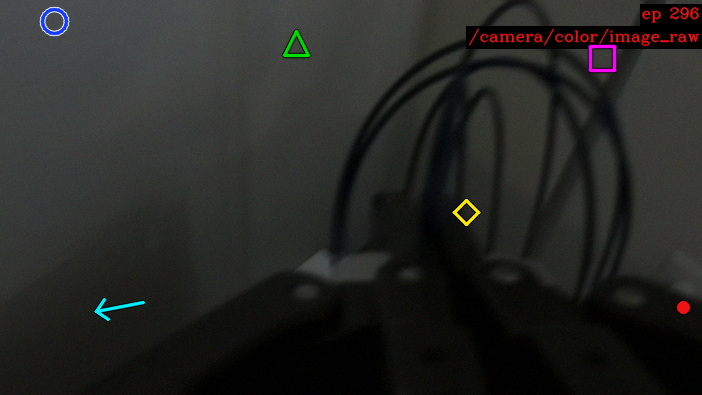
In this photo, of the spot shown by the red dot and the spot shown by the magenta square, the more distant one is the spot shown by the magenta square.
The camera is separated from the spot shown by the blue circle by 560 mm.
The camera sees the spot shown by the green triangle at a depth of 828 mm.
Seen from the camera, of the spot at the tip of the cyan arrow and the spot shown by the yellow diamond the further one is the spot shown by the yellow diamond.
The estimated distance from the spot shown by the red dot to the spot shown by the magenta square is 795 mm.
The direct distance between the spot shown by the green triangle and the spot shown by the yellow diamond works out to 461 mm.
